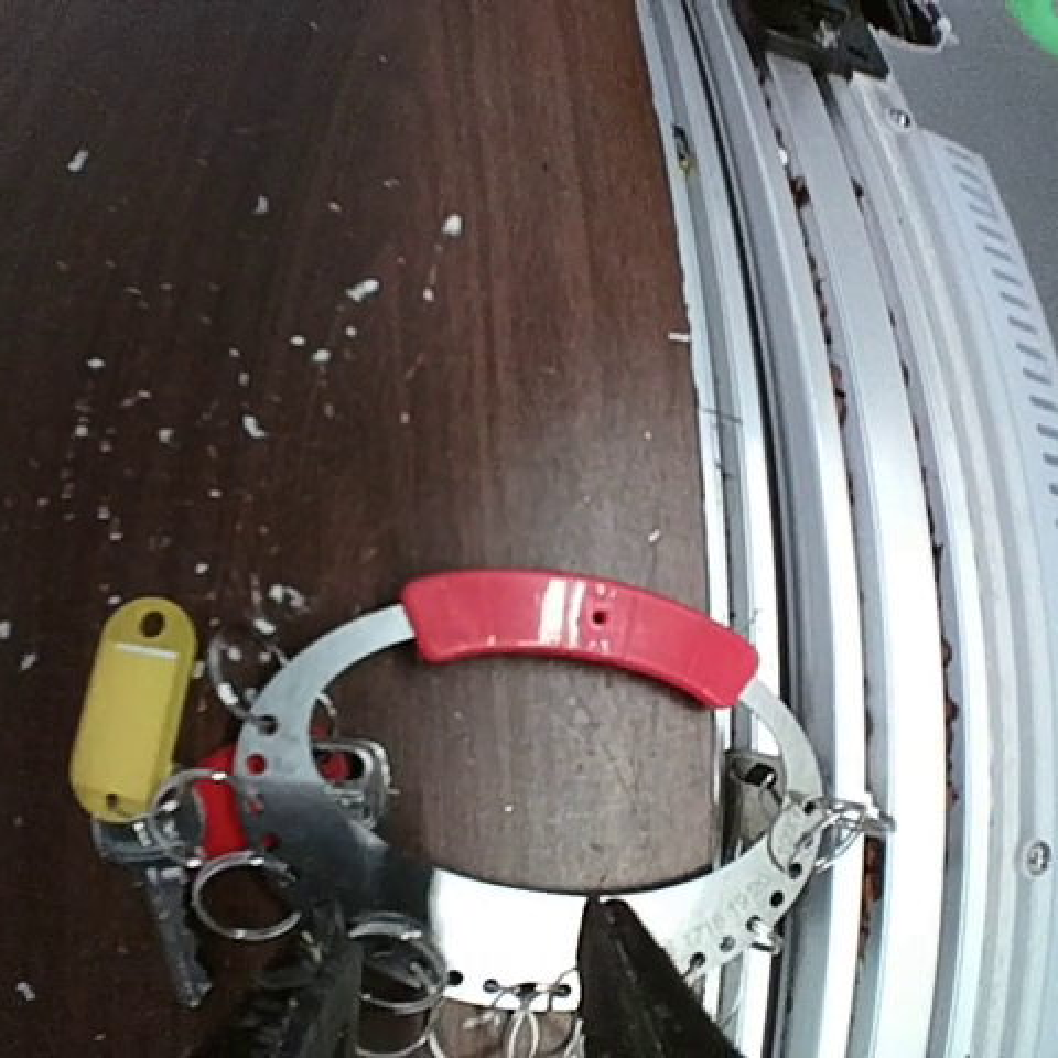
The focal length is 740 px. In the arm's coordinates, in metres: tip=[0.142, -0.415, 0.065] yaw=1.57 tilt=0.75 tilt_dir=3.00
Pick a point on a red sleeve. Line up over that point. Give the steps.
Red sleeve: pixel (574, 629)
Where the gripper would land: (440, 882)
Error right in the image ≈ 0.027 m
Error up in the image ≈ 0.052 m
Image right, in the arm's axes = (cos(yaw), sin(yaw)) = (cos(1.57), sin(1.57)) = (0.001, 1.000)
Image up, in the arm's axes = (-sin(yaw), cos(yaw)) = (-1.000, 0.001)
Move = error right × image right + error up × image up = 0.027 × (0.001, 1.000) + 0.052 × (-1.000, 0.001) = (-0.052, 0.027) m
New position = tip + move = (0.142, -0.415) + (-0.052, 0.027) = (0.090, -0.388) m
Distance to move = √((-0.052)² + 0.027²) = 0.059 m
Lined up already (within 0.02 m)? 0.059 ≥ 0.02, so no
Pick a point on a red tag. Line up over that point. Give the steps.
Red tag: pixel (223, 825)
Where the gripper would land: (440, 882)
Error right in the image ≈ -0.045 m
Error up in the image ≈ 0.010 m
Image right, in the arm's axes = (cos(yaw), sin(yaw)) = (cos(1.57), sin(1.57)) = (0.001, 1.000)
Image up, in the arm's axes = (-sin(yaw), cos(yaw)) = (-1.000, 0.001)
Move = error right × image right + error up × image up = -0.045 × (0.001, 1.000) + 0.010 × (-1.000, 0.001) = (-0.010, -0.045) m
New position = tip + move = (0.142, -0.415) + (-0.010, -0.045) = (0.132, -0.460) m
Distance to move = √((-0.010)² + (-0.045)²) = 0.046 m
Lined up already (within 0.02 m)? 0.046 ≥ 0.02, so no
